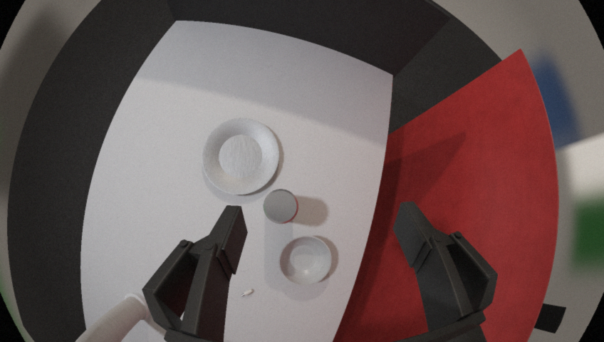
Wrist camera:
(1) Let me know the depth of the plate seen at x=240, y=156. In centimetres, please.
Solution: 48.9 centimetres
(2) Let me know the depth of the can seen at x=280, y=206. In centimetres, please.
Solution: 36.8 centimetres
(3) Let me know the depth of the bowl seen at x=305, y=260. In centimetres, please.
Solution: 46.9 centimetres
(4) Let me know the depth of the point at x=288, y=249. In centimetres, please.
Solution: 45.8 centimetres
(5) Let me know the depth of the plug seen at x=247, y=292. In centimetres, please.
Solution: 42.6 centimetres
(6) Let me know the depth of the point at x=269, y=149. In centimetres, please.
Solution: 49.5 centimetres
